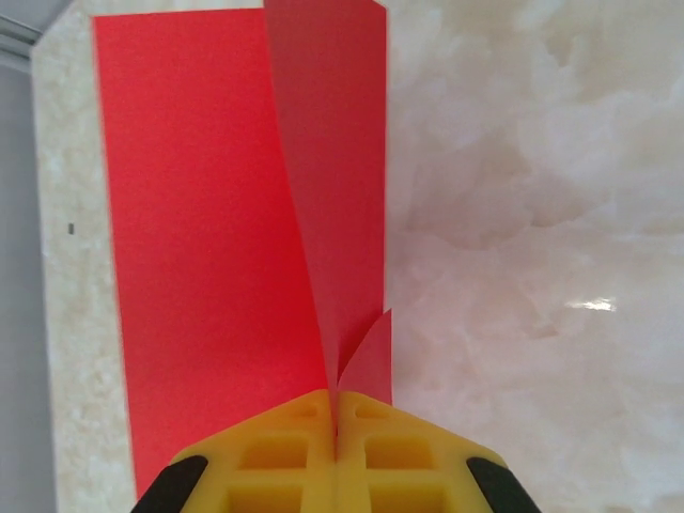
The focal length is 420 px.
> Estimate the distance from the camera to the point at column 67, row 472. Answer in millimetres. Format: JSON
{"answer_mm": 413}
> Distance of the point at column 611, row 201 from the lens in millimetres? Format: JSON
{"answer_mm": 155}
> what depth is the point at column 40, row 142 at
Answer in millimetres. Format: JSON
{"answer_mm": 449}
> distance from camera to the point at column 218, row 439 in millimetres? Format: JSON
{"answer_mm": 69}
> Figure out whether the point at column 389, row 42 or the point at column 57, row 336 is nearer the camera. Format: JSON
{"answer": "point at column 389, row 42"}
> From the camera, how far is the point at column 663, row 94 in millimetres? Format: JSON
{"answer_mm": 146}
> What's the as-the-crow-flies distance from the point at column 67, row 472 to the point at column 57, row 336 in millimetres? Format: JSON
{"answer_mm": 136}
